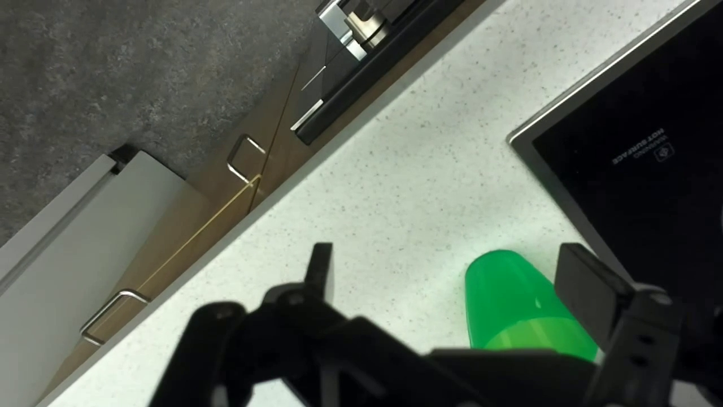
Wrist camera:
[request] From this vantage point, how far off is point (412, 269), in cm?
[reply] 32
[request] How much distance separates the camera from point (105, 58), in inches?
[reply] 44
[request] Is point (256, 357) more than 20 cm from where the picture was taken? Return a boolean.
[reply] False
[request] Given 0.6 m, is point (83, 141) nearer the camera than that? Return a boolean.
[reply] False
